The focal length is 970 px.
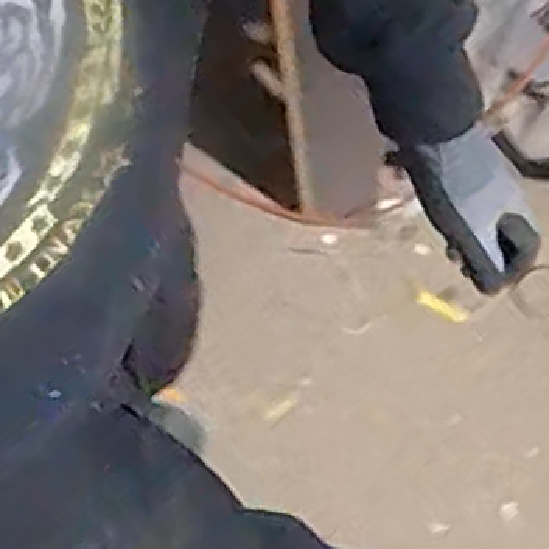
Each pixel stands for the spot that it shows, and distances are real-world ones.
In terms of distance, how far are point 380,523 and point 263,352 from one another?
12.34 inches

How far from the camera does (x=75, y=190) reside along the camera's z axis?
38.7cm

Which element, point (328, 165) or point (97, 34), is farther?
point (328, 165)

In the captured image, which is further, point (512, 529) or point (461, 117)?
point (512, 529)

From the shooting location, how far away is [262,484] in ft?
4.68

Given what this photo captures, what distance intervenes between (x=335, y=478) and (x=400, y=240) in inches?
15.26

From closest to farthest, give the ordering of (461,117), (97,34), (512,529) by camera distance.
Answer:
1. (97,34)
2. (461,117)
3. (512,529)

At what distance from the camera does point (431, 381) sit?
150.4cm

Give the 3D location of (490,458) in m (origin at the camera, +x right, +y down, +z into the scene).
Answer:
(0.333, 0.282, 1.473)

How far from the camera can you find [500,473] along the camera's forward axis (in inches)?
57.77

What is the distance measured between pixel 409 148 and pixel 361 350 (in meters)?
0.91

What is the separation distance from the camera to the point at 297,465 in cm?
145.0

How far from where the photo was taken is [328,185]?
148.3 centimetres

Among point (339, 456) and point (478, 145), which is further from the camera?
point (339, 456)

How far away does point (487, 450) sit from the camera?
1.48 metres

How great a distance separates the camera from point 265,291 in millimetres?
1525

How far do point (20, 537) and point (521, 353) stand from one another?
107.7 centimetres

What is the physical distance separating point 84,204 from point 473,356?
1.19 m

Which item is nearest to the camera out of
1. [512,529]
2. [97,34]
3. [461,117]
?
[97,34]

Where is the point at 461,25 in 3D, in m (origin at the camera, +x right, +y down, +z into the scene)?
(0.110, -0.146, 0.571)

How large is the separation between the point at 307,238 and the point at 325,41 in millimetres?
955

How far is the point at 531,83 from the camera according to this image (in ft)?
4.00

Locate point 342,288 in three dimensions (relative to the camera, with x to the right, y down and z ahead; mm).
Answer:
(109, 22, 1536)
